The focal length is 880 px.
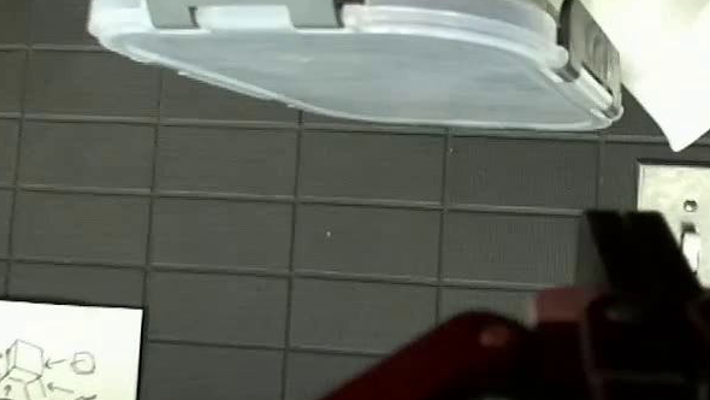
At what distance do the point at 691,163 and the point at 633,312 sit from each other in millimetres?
439

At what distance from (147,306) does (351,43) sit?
391mm

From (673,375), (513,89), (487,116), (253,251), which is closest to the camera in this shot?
(673,375)

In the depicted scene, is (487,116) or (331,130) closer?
(487,116)

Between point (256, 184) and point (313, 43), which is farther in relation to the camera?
point (256, 184)

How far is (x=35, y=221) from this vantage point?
62.3 centimetres

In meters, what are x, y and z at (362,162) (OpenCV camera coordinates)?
(0.006, -0.025, 0.572)

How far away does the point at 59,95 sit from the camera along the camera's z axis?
62.3 cm

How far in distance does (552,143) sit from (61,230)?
1.082 ft

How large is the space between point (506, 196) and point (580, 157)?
53mm

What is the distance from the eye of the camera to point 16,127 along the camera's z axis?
2.066 feet

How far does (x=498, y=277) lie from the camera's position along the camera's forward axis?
55.1cm

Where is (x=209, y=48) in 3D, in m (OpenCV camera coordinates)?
(-0.045, -0.047, 0.283)

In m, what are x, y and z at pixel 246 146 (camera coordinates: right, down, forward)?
(-0.070, -0.035, 0.590)

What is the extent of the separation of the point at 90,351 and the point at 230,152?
0.16 m

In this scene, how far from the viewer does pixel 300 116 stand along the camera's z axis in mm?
583

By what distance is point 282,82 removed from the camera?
1.117 ft

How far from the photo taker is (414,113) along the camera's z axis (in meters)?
0.39

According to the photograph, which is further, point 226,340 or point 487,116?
point 226,340

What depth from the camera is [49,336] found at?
61.5 cm

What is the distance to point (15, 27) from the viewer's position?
63.4 centimetres

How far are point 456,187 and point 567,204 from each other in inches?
2.79

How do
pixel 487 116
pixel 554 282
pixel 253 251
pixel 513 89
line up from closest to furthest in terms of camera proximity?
pixel 513 89
pixel 487 116
pixel 554 282
pixel 253 251
